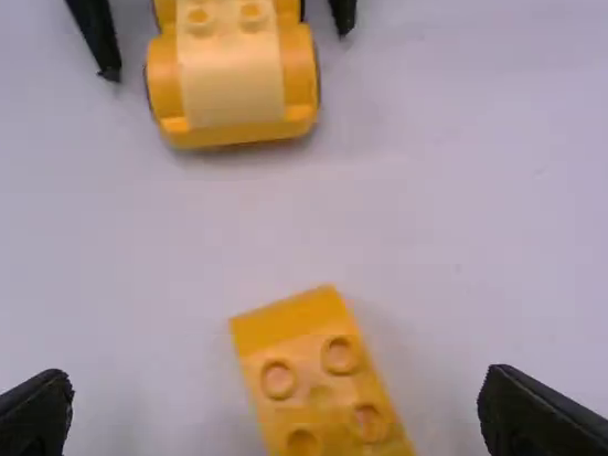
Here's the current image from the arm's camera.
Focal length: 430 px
left/right distance from the fingertips to the studded block at (324, 406)
Give it in cm.
Right by 1.1 cm
